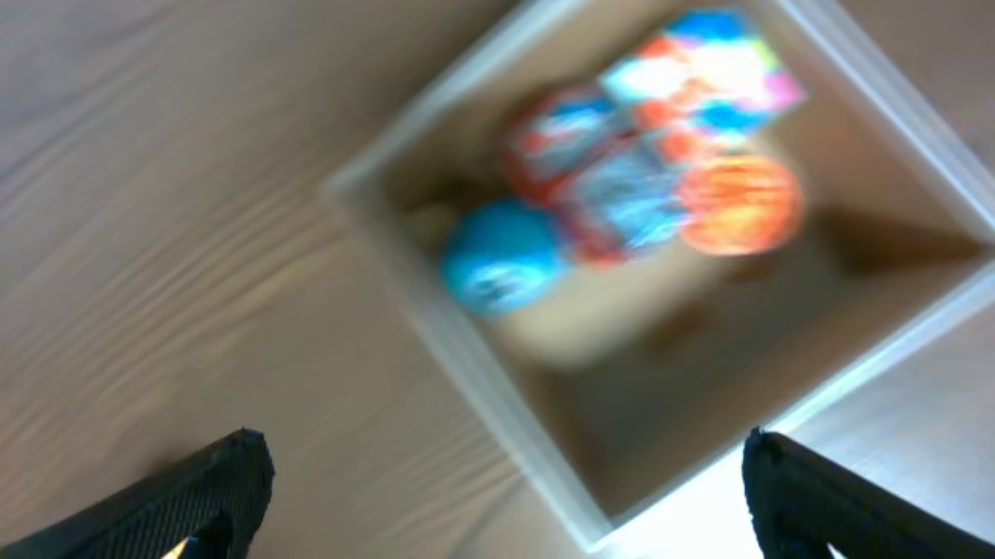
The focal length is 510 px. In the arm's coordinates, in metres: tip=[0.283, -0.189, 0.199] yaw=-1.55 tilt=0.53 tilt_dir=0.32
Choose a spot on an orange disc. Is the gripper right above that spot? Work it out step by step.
Orange disc: pixel (740, 193)
Going straight down, the gripper lands at: (560, 355)
Gap right in the image ≈ 0.088 m
Gap up in the image ≈ 0.084 m
Image right, in the arm's axes = (cos(yaw), sin(yaw)) = (cos(-1.55), sin(-1.55)) = (0.021, -1.000)
Image up, in the arm's axes = (-sin(yaw), cos(yaw)) = (1.000, 0.021)
Move = gap right × image right + gap up × image up = 0.088 × (0.021, -1.000) + 0.084 × (1.000, 0.021) = (0.086, -0.086) m
Target = tip + move = (0.283, -0.189) + (0.086, -0.086) = (0.369, -0.275) m
Distance to move = √(0.086² + (-0.086)²) = 0.122 m
Lined up (within 0.02 m)? 0.122 ≥ 0.02, so no
